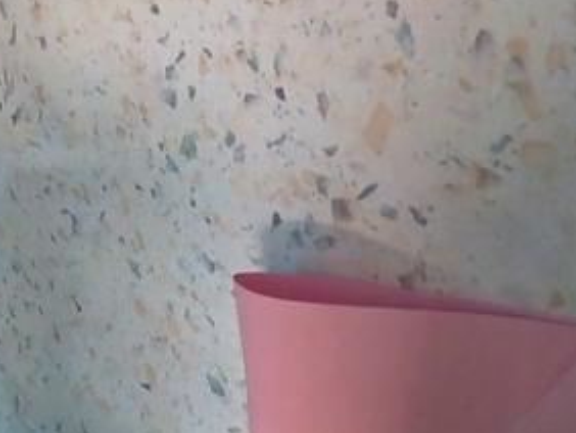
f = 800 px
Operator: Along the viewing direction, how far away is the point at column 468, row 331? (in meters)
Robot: 0.081 m.
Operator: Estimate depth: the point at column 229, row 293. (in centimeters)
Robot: 11.4 cm from the camera.
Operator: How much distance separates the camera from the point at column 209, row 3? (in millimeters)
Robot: The depth is 106 mm.
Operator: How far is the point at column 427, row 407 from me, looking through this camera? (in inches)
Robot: I'd say 3.4 in.
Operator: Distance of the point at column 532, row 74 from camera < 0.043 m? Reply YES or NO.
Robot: NO
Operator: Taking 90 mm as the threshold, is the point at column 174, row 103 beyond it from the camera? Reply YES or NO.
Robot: YES
